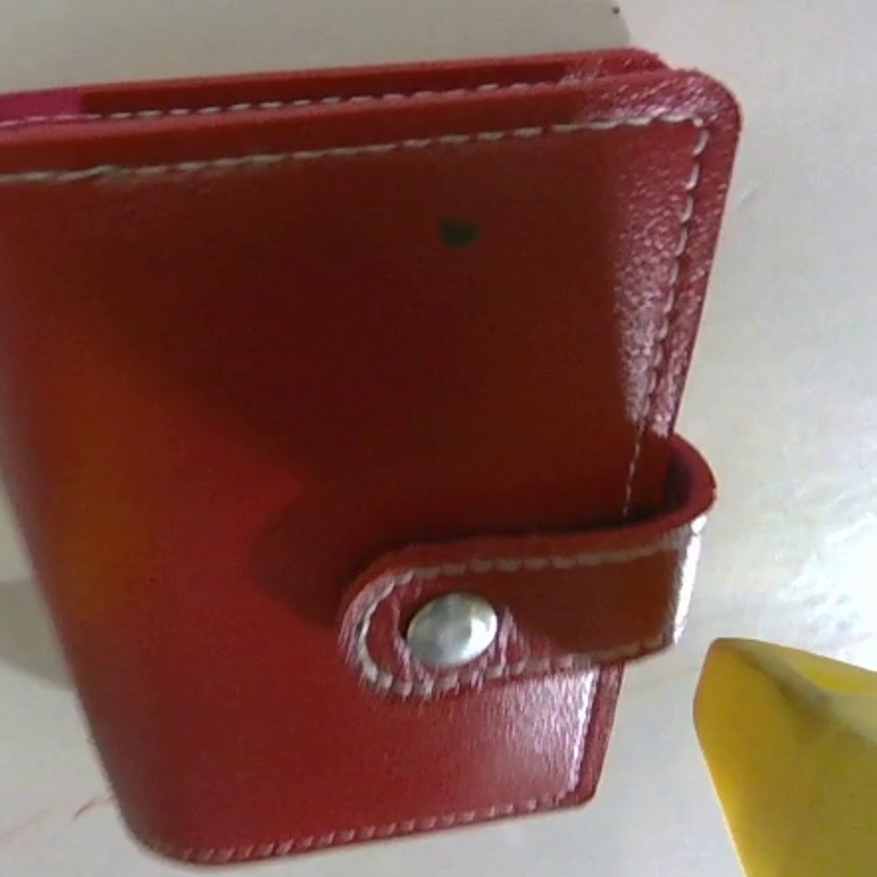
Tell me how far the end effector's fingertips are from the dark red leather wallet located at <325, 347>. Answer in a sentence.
The dark red leather wallet located at <325, 347> is located 46 mm from the end effector's fingertips.
